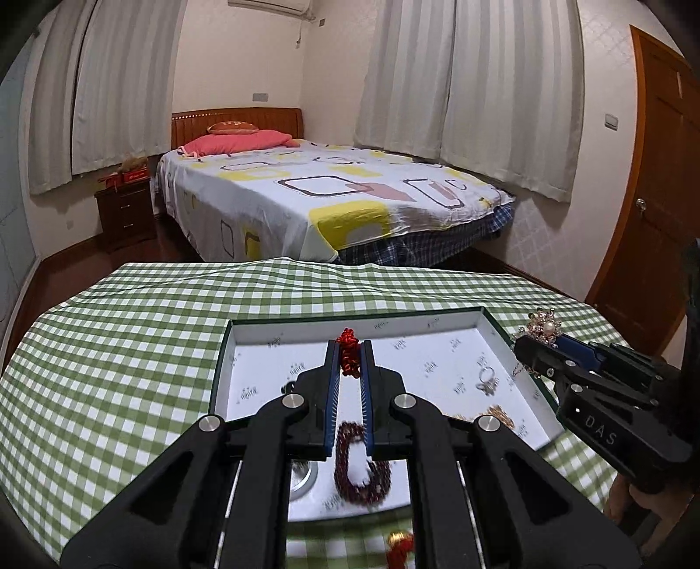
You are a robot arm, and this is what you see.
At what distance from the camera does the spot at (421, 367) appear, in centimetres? 29.0 centimetres
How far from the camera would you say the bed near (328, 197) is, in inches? 24.3 inches
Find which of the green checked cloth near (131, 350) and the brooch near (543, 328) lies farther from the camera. the green checked cloth
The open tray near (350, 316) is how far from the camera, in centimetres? 30.7 centimetres
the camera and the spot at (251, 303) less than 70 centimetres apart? yep
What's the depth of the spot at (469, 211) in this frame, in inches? 39.5 inches
